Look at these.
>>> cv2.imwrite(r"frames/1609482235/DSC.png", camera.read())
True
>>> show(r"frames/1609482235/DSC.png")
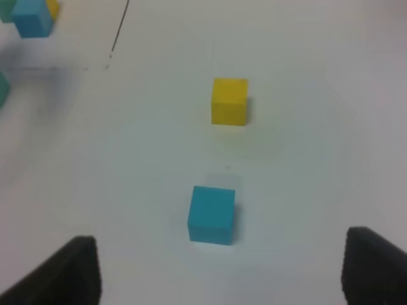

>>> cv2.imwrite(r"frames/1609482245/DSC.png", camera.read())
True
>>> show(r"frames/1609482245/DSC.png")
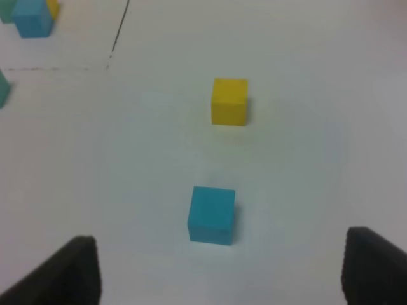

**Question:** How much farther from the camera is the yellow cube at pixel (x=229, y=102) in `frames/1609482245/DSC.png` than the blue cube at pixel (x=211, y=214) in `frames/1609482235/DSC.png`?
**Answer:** 87mm.

